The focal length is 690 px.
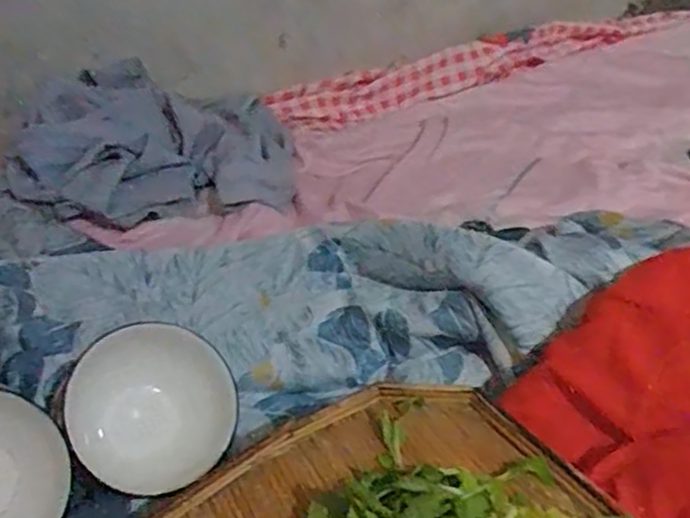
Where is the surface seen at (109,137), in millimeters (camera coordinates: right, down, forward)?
(-313, -161, 907)

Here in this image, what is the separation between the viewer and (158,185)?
897mm

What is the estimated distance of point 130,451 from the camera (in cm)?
61.7

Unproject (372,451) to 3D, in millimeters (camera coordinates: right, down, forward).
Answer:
(20, 141, 506)

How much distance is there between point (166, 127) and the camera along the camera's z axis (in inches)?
34.97

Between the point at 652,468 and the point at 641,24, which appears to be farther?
the point at 641,24

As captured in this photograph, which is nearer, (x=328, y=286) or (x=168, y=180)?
(x=328, y=286)

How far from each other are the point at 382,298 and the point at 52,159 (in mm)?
510

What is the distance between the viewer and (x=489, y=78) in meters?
1.148

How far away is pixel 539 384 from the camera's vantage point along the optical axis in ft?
1.820

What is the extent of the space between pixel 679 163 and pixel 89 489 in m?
0.908

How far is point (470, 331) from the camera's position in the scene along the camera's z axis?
648mm

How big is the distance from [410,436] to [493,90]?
762 millimetres

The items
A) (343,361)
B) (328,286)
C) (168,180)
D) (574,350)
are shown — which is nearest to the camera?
(574,350)

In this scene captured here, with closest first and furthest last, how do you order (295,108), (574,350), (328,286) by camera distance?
(574,350)
(328,286)
(295,108)

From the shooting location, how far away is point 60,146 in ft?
2.989

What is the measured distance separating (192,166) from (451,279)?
398mm

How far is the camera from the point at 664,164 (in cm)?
101.9

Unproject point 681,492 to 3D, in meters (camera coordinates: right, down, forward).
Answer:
(0.223, 0.154, 0.460)

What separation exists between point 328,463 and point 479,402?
0.119m

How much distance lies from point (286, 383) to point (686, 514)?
1.189 ft

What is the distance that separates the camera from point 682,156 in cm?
104.0
